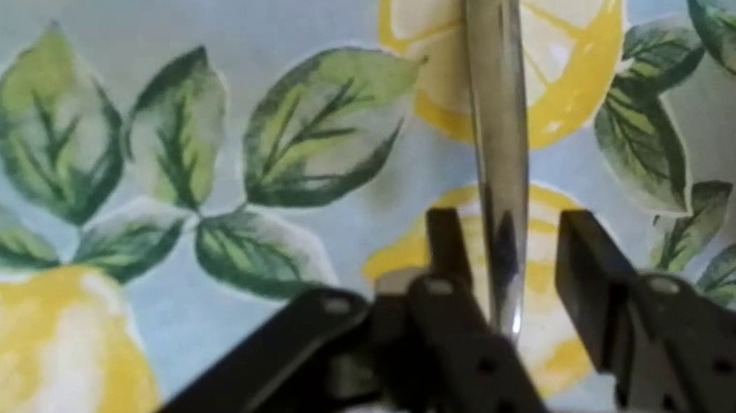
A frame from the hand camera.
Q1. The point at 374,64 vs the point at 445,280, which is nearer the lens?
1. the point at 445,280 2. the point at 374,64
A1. 1.

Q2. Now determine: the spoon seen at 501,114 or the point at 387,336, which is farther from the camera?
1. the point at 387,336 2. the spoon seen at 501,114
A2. 2.

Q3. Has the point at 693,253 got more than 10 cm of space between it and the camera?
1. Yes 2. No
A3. 1.

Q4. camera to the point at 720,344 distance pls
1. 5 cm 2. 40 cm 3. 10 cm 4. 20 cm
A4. 3.

